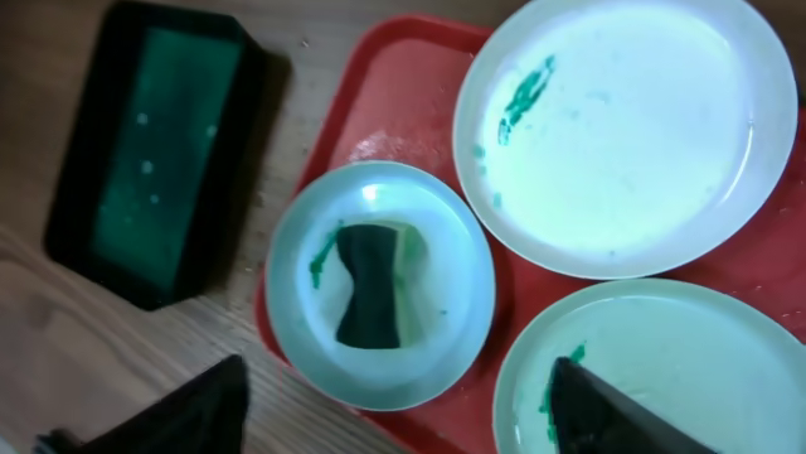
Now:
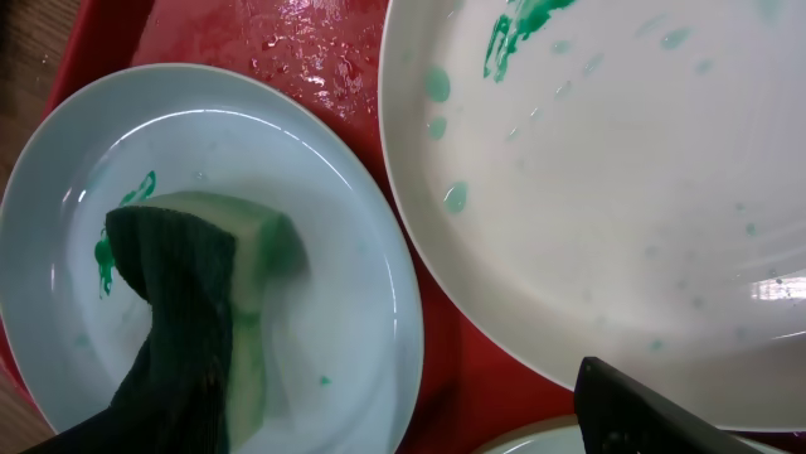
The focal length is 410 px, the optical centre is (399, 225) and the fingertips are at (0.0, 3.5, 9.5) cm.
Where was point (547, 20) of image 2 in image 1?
[521, 117]
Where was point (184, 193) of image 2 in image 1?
[361, 223]
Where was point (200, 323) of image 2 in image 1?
[381, 279]
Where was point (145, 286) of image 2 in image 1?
[353, 265]
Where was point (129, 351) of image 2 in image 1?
[330, 321]
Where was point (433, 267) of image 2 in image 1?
[495, 233]
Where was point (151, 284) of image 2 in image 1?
[357, 261]
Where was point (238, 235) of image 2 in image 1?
[398, 230]
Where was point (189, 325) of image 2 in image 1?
[376, 280]
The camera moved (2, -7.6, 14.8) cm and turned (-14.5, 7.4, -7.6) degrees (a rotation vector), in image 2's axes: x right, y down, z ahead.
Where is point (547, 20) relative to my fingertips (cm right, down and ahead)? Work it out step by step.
Match in image 1: (521, 117)
Lens distortion: too large to triangulate
Depth by eye ≈ 12.5 cm
Right of the camera = (x - centre x) × depth / focal length = (547 - 399) × 12.5 / 410 = 4.5 cm
Down from the camera = (y - centre y) × depth / focal length = (20 - 225) × 12.5 / 410 = -6.2 cm
From the fingertips = (right, down, depth) - fingertips = (4.5, -6.2, 12.5) - (0.0, 3.5, 9.5) = (4.5, -9.7, 3.0) cm
Would closing now pinch that exact spot? no
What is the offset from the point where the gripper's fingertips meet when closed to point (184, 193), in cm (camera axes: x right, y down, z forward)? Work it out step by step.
Match in image 1: (361, 223)
Lens distortion: small
Corrected for the turn = (361, 223) rotated by (14.5, -7.4, 7.6) degrees = (312, 107)
Shift in x = 312 - 184 = 128 px
Pixels from centre = 312 - 399 = -87 px
Depth = (focal length × move right - pixels from centre × move ahead) / shift = (410 × 2 - (-87) × 14.8) / 128 = (820 - (-1287.6)) / 128 = 2107.6 / 128 = 16.5 cm
Right of the camera = (x - centre x) × depth / focal length = (184 - 399) × 16.5 / 410 = -8.7 cm
Down from the camera = (y - centre y) × depth / focal length = (193 - 225) × 16.5 / 410 = -1.3 cm
From the fingertips = (right, down, depth) - fingertips = (-8.7, -1.3, 16.5) - (0.0, 3.5, 9.5) = (-8.7, -4.8, 7.0) cm
Would closing now pinch that exact spot? no
